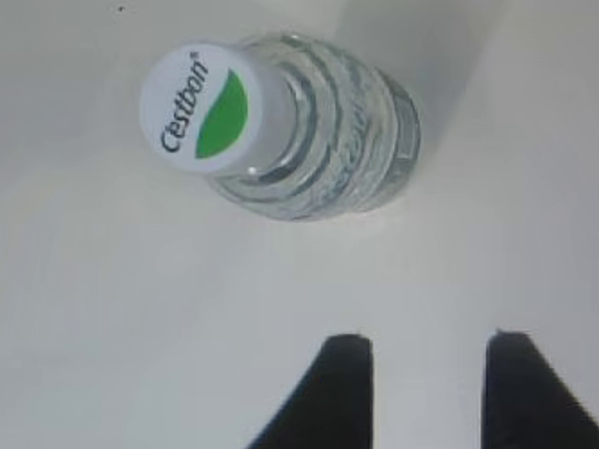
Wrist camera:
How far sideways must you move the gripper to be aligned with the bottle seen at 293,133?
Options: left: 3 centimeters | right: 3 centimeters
left: 3 centimeters
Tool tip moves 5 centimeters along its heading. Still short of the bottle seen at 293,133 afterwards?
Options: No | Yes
Yes
